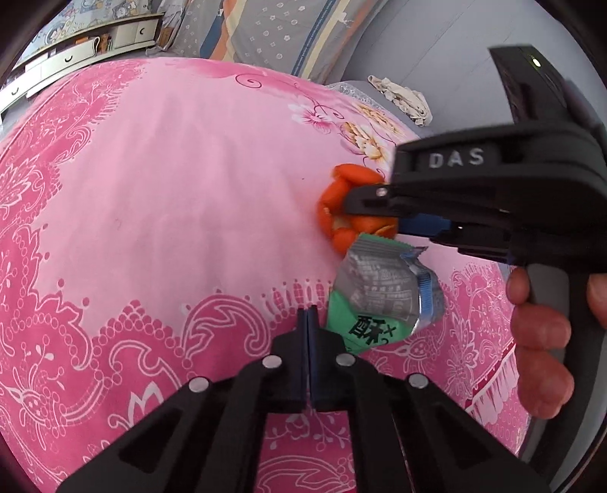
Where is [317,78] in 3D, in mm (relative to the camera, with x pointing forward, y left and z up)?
(1267, -89, 1247)

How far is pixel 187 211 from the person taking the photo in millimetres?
116

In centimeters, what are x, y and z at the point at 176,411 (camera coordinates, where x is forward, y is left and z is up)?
(5.3, 4.0, -4.8)

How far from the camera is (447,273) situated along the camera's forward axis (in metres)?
0.20

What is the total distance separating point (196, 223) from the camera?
115mm

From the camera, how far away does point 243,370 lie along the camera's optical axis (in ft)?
0.24

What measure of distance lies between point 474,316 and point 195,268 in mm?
257

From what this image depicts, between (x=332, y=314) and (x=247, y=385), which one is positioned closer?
(x=247, y=385)

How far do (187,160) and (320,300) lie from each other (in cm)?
12.3

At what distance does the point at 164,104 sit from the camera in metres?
0.15

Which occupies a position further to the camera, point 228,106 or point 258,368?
point 228,106

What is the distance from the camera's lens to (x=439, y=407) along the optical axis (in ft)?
0.17

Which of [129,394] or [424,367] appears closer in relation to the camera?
[129,394]

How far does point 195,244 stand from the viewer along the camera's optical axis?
4.33 inches

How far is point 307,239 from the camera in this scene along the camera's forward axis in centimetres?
14.5

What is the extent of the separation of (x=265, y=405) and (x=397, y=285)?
0.241ft

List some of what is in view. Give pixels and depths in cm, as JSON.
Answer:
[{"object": "snack wrapper", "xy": [379, 296], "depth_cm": 10.0}]

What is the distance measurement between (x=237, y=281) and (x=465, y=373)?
0.20 m
